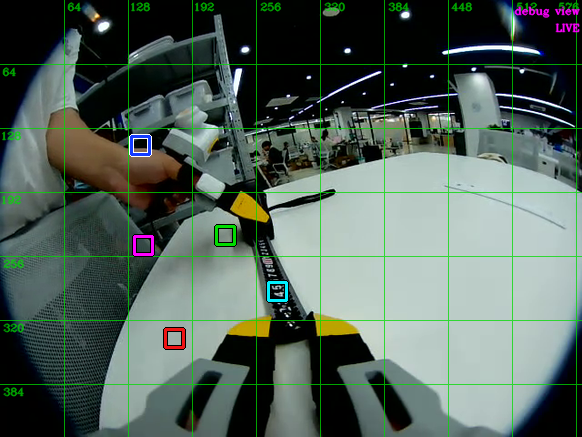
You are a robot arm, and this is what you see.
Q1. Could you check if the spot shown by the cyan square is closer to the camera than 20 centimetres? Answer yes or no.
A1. yes

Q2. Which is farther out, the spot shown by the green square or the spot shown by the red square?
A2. spot shown by the green square

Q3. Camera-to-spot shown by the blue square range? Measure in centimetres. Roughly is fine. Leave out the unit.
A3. 84

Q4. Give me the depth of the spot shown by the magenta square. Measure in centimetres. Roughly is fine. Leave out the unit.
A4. 30

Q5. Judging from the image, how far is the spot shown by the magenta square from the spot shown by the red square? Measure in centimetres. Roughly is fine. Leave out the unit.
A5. 27

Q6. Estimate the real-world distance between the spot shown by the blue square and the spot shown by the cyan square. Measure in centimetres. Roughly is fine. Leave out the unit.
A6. 130

